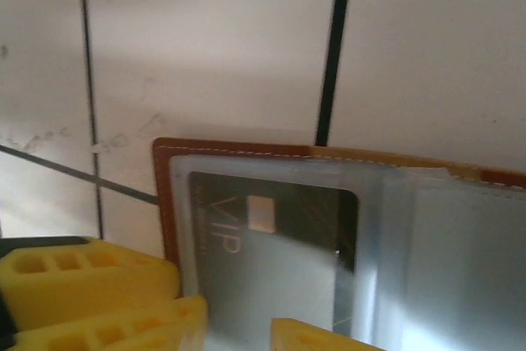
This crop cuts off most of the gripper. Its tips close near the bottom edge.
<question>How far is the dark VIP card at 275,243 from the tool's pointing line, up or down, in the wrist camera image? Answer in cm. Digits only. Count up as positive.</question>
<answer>+0.8</answer>
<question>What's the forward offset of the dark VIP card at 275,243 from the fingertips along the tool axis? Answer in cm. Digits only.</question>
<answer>2.9</answer>
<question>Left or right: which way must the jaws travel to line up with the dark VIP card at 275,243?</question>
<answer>right</answer>
